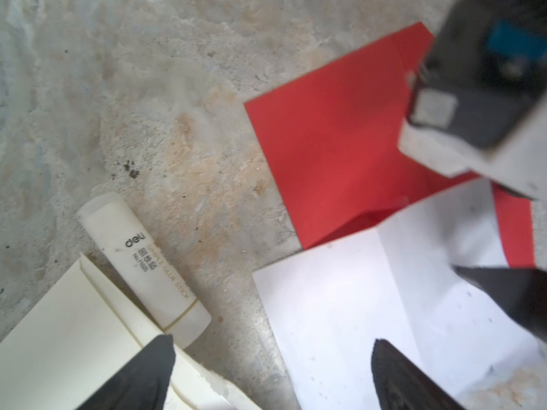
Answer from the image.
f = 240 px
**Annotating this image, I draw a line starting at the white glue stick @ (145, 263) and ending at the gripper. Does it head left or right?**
right

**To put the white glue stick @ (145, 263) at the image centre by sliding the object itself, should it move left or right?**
right

